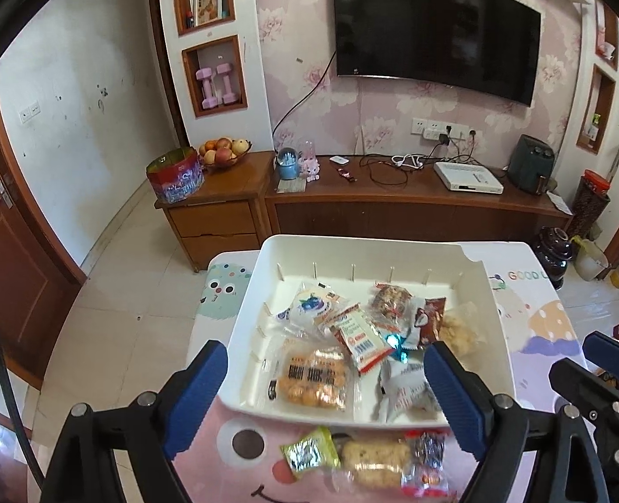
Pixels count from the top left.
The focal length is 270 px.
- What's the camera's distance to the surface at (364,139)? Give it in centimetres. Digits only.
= 134.3
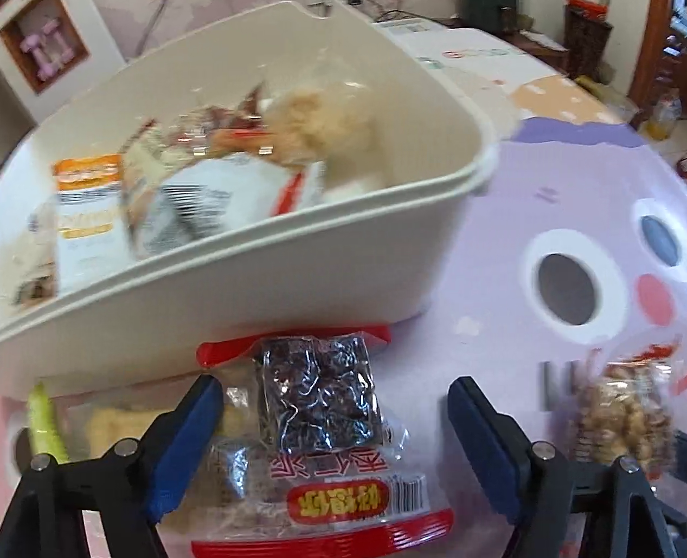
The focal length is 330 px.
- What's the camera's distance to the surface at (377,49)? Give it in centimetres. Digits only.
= 12.5
